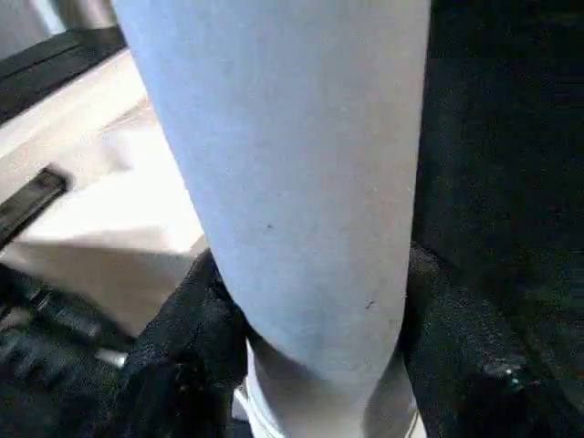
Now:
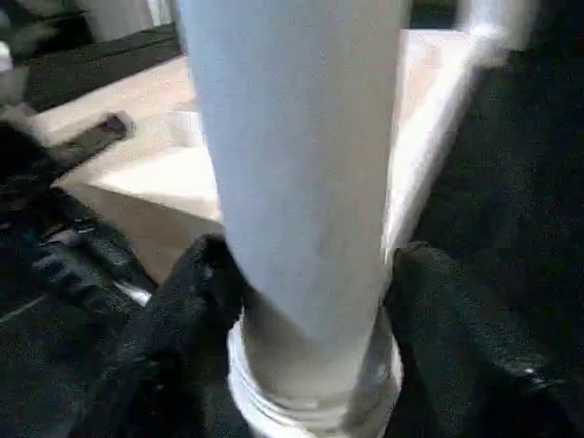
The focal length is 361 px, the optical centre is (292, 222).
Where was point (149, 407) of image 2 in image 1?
on the gripper
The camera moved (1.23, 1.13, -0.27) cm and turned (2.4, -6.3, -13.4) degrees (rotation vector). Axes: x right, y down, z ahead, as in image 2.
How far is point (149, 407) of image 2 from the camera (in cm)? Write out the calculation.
Same point in image 1: it moves with the camera, so can't triangulate
Depth ≈ 6.2 cm
